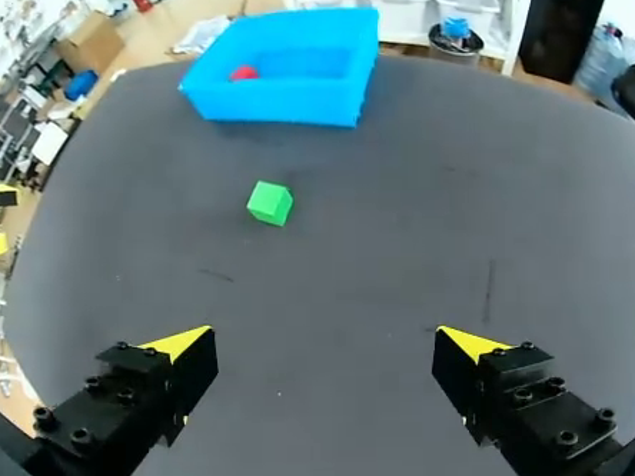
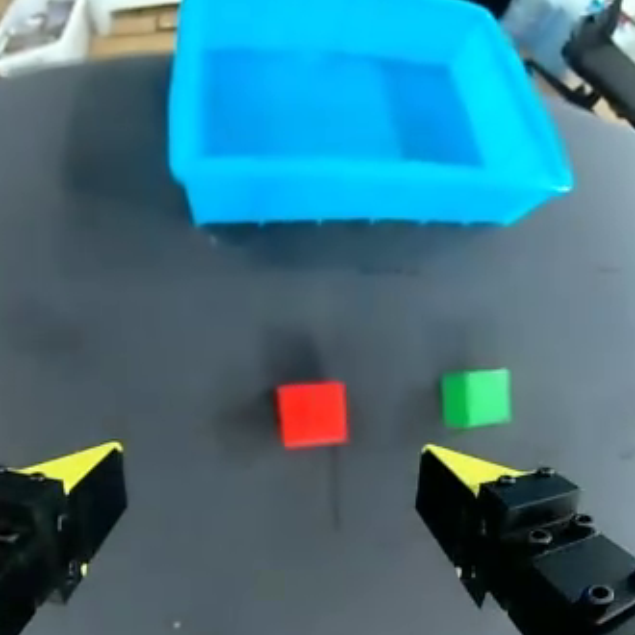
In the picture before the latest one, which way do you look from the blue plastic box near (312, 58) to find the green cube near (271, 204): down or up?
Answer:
down
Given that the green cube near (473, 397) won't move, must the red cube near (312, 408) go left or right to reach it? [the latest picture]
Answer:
right
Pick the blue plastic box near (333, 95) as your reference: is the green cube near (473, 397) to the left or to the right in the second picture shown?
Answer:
right
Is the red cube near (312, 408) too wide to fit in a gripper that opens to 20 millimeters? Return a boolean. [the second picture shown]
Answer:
true
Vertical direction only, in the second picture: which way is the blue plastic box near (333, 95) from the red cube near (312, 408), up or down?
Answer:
up
